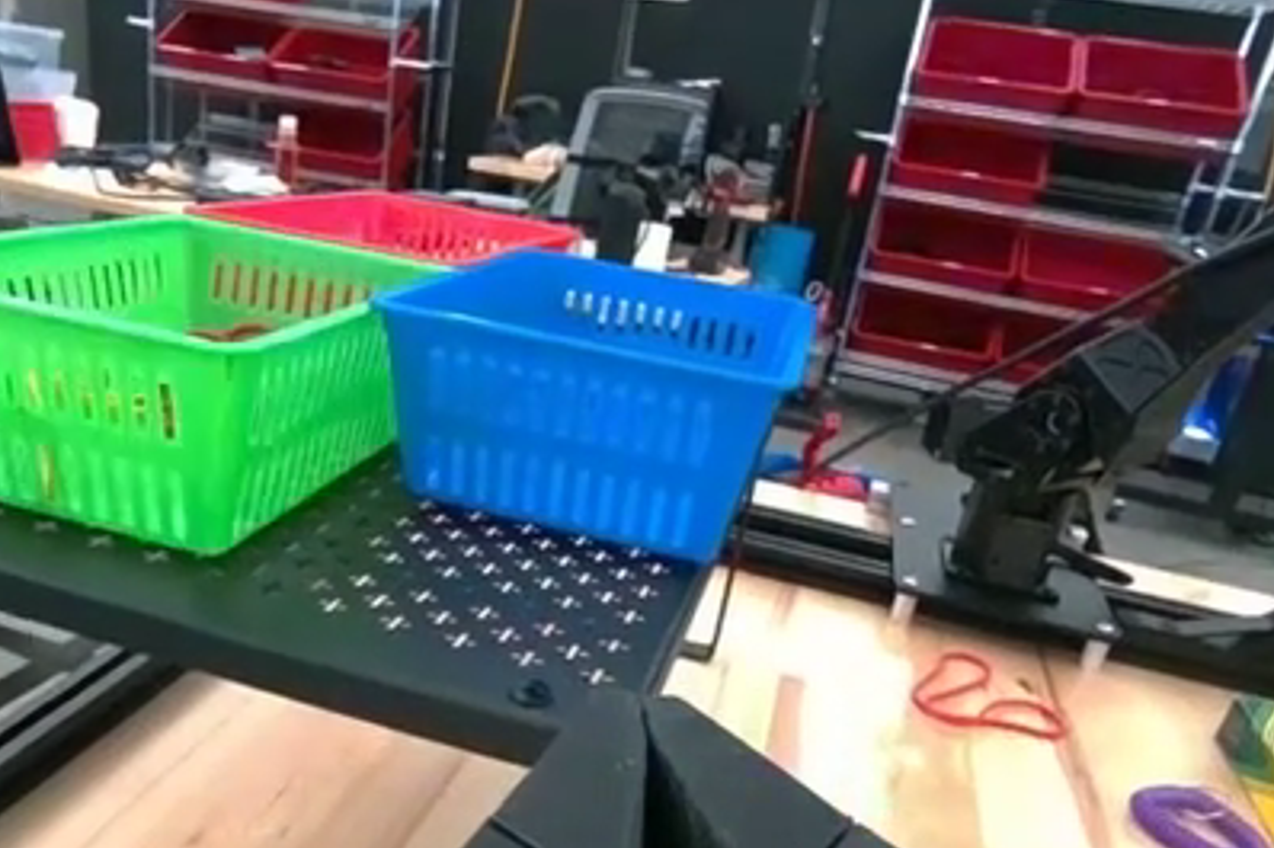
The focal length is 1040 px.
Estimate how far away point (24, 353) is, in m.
0.225
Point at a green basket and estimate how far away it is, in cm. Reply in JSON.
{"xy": [126, 427], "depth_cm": 23.0}
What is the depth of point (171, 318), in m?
0.357
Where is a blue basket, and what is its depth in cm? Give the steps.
Location: (593, 379)
Edges: (396, 359), (766, 433)
Span in pixels = sqrt((766 - 396)^2 + (433 - 359)^2) = 377 px
Real span ≈ 9.7 cm
Distance = focal length * real span / span in pixels = 1040 * 9.7 / 377 = 26.8 cm
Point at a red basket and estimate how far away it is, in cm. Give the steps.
Location: (1006, 65)
Edges: (923, 54), (1078, 75)
Span in pixels = sqrt((1078 - 923)^2 + (75 - 54)^2) = 156 px
Real span ≈ 56.4 cm
Distance = focal length * real span / span in pixels = 1040 * 56.4 / 156 = 376.0 cm
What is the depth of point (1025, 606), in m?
0.589
